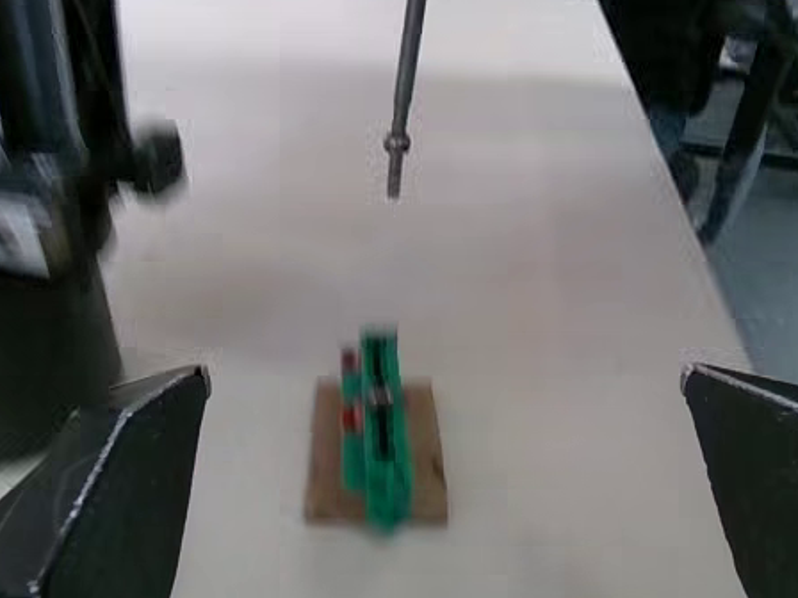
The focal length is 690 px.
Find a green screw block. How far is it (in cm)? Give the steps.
Location: (376, 435)
Edge pixels: (344, 431), (407, 431)
Apparent size = 407 - 344 = 63 px
Real size: about 1.3 cm
Distance from the camera = focal length * real size / apparent size = 690 * 1.3 / 63 = 14.2 cm
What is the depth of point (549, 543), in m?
0.129
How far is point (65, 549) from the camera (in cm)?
6.0
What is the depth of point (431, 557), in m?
0.126
